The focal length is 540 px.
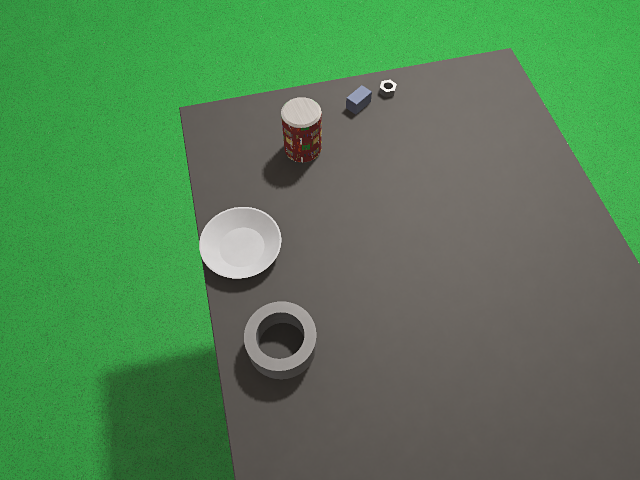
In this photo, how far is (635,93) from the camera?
2218 millimetres

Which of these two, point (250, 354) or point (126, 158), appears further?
point (126, 158)

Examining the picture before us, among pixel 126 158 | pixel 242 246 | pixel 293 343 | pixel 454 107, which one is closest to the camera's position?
pixel 293 343

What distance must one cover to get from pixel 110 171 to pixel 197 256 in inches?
20.40

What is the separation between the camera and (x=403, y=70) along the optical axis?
3.898 ft

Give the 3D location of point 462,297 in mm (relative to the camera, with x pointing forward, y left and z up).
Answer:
(923, -244, -98)

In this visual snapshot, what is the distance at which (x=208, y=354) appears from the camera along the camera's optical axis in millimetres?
1688

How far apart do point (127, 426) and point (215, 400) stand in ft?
0.86

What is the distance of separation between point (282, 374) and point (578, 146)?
1.74 m

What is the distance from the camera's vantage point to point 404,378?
0.85m

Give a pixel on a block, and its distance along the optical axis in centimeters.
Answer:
[358,99], 110.5 centimeters

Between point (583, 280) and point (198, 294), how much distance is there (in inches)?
47.85

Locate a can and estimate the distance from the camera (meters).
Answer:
[302,129], 0.976 meters

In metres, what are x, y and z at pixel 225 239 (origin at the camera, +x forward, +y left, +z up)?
(0.976, 0.171, 0.001)

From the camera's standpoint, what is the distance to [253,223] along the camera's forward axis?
98.7 centimetres

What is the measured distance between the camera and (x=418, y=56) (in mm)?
2330

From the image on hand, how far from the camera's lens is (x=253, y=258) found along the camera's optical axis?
95.7 cm

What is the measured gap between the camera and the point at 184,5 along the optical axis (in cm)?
250.1

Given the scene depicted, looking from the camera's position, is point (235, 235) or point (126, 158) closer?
point (235, 235)
